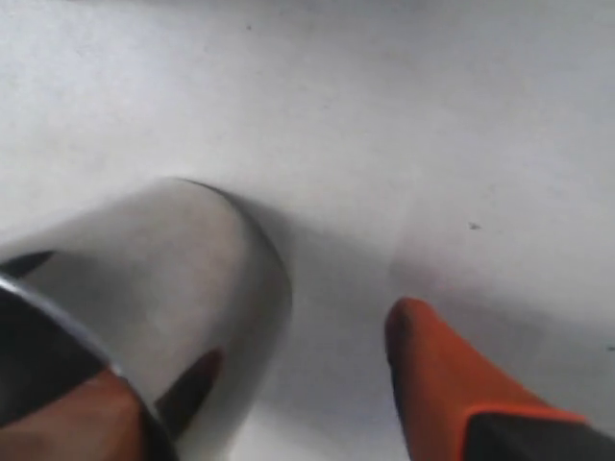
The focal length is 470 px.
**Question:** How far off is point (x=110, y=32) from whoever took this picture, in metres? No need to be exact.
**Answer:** Depth: 0.14 metres.

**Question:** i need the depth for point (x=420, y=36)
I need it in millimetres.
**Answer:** Roughly 121 millimetres.

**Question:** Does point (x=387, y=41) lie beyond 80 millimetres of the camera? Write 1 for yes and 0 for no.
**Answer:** 1

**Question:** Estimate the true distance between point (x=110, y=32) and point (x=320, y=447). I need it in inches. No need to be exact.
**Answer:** ~6 inches

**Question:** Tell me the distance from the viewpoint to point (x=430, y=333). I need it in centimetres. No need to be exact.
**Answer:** The camera is 10 centimetres from point (x=430, y=333).

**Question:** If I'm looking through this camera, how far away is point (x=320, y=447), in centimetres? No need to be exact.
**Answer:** Depth: 16 centimetres.

